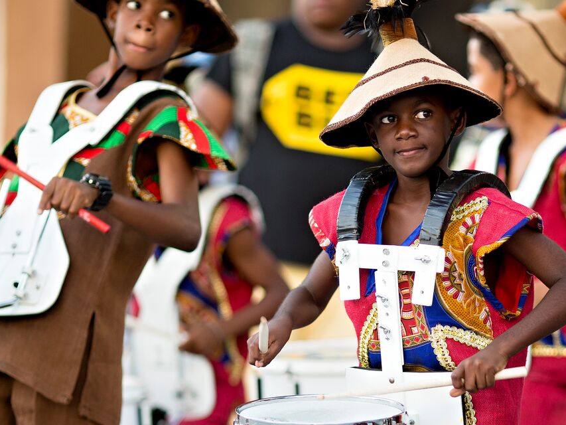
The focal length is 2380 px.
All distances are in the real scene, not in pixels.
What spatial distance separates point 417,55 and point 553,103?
282 cm

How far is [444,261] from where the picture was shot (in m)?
5.71

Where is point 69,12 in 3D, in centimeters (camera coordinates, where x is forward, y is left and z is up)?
(1506, 135, 126)

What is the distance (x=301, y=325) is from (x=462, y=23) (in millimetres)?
2985

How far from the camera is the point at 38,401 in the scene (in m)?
6.49

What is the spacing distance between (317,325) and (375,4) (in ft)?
17.2

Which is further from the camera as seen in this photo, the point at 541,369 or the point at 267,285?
the point at 267,285

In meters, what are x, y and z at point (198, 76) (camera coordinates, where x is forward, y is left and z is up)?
(12.34, 0.44, 0.71)

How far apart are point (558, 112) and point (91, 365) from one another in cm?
278

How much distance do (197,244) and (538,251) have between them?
137 centimetres

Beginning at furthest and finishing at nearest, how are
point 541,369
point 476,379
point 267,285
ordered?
point 267,285 > point 541,369 > point 476,379

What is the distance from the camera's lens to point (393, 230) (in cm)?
608

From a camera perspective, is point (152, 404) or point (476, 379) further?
point (152, 404)

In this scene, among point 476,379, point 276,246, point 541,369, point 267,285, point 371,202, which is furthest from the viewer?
point 276,246

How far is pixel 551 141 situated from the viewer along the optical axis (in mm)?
8432

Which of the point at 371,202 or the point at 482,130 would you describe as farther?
the point at 482,130

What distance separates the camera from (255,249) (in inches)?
395

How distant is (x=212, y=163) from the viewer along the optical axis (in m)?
6.82

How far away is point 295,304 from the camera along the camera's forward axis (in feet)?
20.4

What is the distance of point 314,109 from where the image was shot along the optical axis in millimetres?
11432

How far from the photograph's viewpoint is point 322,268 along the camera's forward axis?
20.8 ft

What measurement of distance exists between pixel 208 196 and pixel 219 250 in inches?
9.9

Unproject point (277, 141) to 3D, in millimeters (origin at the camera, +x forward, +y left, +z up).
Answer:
(11654, 29, 346)
